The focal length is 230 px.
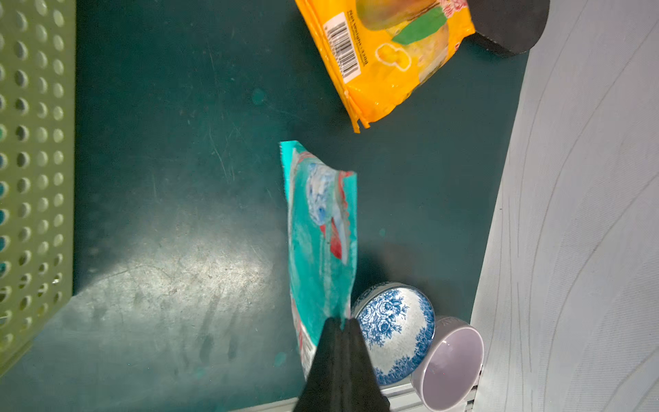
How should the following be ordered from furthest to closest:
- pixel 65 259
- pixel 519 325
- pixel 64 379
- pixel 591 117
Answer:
pixel 519 325 → pixel 591 117 → pixel 64 379 → pixel 65 259

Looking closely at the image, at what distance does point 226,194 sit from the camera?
0.238m

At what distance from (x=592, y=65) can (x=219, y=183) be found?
0.556m

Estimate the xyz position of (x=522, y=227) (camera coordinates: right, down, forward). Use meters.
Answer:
(0.325, 0.043, 0.403)

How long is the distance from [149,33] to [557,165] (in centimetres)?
55.1

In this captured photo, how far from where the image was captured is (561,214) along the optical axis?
0.357 metres

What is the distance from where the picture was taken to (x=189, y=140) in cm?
21.9

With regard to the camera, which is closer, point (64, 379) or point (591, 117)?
point (64, 379)

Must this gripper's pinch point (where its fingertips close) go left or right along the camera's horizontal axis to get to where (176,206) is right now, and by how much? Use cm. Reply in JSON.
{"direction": "left", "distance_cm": 15.6}

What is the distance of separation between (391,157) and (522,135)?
264 mm

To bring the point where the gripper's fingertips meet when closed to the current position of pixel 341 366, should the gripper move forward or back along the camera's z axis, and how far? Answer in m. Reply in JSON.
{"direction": "back", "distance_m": 0.024}

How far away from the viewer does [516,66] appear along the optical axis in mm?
360

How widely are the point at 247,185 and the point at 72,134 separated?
0.138 meters

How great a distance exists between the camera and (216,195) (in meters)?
0.235

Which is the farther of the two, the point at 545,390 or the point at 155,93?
the point at 545,390

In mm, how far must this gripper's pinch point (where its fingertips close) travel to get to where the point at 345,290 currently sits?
19

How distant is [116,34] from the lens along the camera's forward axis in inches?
7.44

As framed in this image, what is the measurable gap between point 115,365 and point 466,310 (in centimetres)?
48.7

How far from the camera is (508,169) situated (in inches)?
15.43

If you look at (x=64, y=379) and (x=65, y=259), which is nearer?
(x=65, y=259)

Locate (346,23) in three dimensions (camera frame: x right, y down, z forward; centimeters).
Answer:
(0.8, -14.5, 20.2)

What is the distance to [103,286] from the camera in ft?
0.697

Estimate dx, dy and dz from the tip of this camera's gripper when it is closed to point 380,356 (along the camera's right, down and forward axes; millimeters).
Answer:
(57, 137, 204)

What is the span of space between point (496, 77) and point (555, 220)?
227 millimetres

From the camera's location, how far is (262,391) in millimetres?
288

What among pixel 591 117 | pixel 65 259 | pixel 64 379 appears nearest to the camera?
pixel 65 259

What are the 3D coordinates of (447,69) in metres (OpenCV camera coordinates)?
(0.150, -0.167, 0.313)
